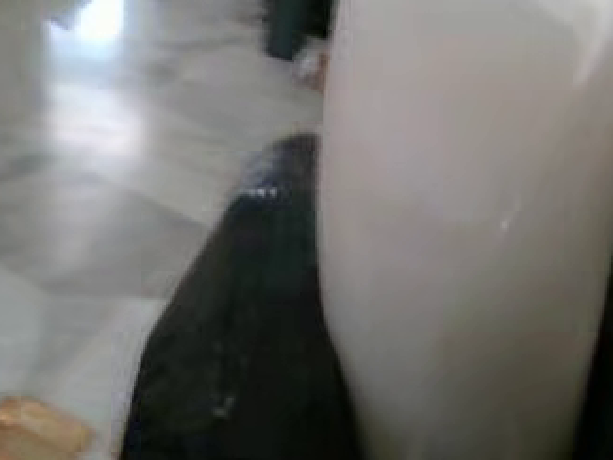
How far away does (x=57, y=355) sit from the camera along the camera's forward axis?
3.565 ft

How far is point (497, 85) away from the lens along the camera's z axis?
0.261ft

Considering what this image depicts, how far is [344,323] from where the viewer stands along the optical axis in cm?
6.1

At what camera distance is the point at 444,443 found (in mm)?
65

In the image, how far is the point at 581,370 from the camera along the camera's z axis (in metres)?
0.067
